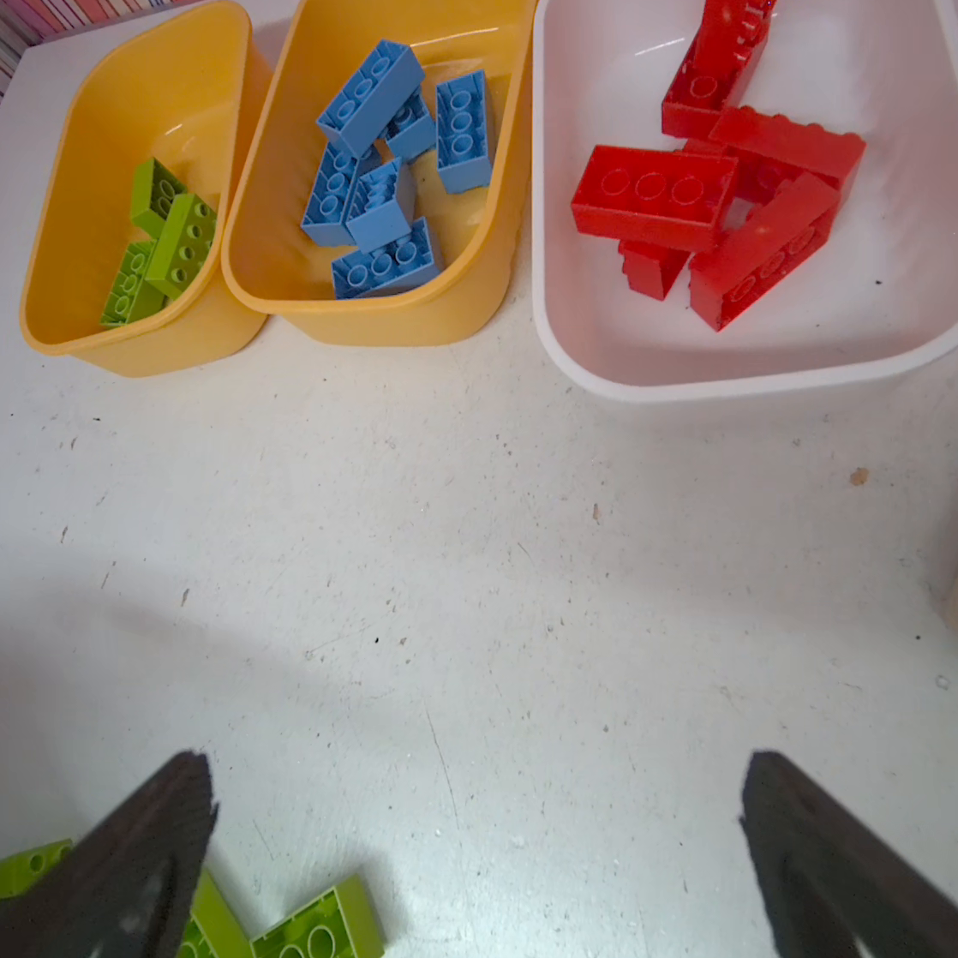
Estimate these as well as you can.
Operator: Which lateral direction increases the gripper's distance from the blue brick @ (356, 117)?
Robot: right
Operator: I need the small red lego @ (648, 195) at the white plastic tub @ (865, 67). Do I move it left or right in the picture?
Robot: right
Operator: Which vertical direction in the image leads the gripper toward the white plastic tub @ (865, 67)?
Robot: up
